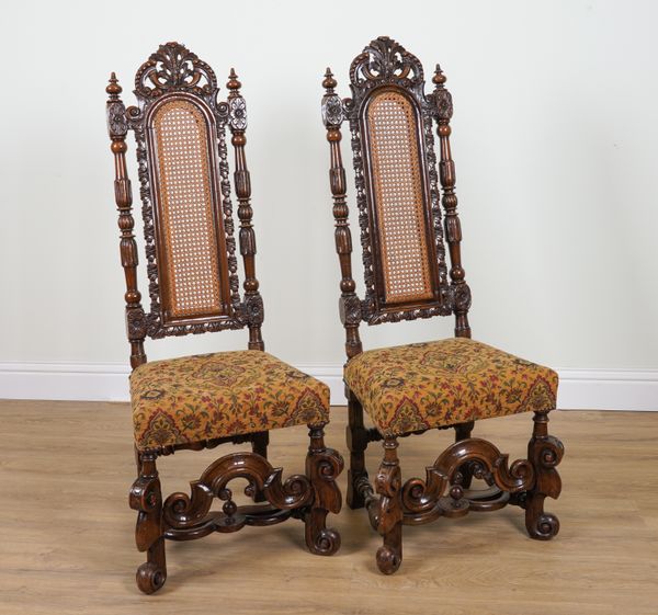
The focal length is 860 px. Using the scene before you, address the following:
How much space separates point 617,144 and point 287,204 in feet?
4.33

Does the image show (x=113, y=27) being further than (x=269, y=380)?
Yes

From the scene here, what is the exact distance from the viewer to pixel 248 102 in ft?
11.4

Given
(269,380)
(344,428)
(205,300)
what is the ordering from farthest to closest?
1. (344,428)
2. (205,300)
3. (269,380)

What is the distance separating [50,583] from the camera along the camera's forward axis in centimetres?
215

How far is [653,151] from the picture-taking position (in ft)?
10.9

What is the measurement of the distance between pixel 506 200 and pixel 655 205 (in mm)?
572

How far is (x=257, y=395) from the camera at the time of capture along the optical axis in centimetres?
213

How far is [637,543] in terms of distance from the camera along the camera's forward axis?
227cm

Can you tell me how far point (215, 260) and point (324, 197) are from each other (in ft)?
3.29

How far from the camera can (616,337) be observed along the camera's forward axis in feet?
11.3

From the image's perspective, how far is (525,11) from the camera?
329 cm

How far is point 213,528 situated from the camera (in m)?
2.19

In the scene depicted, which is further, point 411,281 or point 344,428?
point 344,428

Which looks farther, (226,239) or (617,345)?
(617,345)

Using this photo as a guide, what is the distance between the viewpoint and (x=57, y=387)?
3.76m

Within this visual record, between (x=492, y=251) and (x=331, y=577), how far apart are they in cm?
172

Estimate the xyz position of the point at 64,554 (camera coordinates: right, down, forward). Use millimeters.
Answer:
(-712, 663, 2307)

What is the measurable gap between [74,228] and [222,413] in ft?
6.11

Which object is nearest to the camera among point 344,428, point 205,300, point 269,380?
point 269,380

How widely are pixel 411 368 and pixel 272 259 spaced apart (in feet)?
4.65

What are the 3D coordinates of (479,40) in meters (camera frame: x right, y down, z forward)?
(0.59, -1.04, 3.33)

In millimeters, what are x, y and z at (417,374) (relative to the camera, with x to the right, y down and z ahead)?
(228, 172, 2213)
